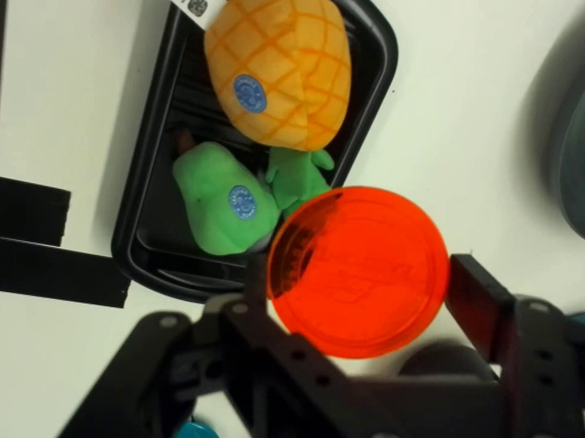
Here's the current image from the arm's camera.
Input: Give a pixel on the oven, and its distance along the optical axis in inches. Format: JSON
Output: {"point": null, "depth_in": null}
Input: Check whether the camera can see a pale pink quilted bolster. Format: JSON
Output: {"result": false}
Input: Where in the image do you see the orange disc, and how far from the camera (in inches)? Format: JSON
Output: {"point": [367, 286], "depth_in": 6.5}
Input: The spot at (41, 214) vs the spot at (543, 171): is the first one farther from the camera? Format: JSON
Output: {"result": false}
